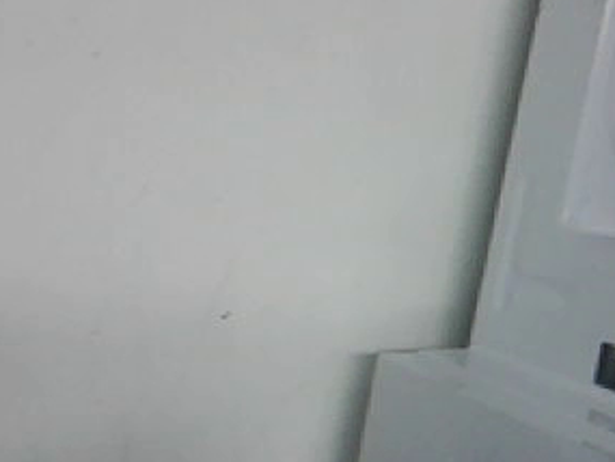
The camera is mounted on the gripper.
In camera coordinates, the point at (106, 182) has a depth of 27.7 cm.
Measured from the camera, the point at (333, 160) is 31.0 cm away.
The z-distance from the camera to the point at (231, 415) is 31.0 cm.
